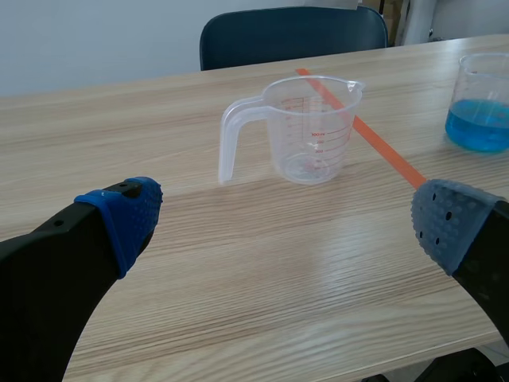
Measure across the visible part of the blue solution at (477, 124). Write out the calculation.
Physical size ≈ 5.7 cm
Opposite edges: (477, 99), (477, 150)
Size in the image = 150 − 99 = 51 px
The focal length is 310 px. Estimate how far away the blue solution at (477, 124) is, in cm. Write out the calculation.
Distance from the camera = focal length × physical size / size in the image = 310 × 5.7 / 51 = 34.6 cm
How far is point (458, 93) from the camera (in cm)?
33.9
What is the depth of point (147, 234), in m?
0.103
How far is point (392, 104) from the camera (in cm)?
46.2
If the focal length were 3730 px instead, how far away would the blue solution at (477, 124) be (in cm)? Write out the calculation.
Distance from the camera = focal length × physical size / size in the image = 3730 × 5.7 / 51 = 416.9 cm
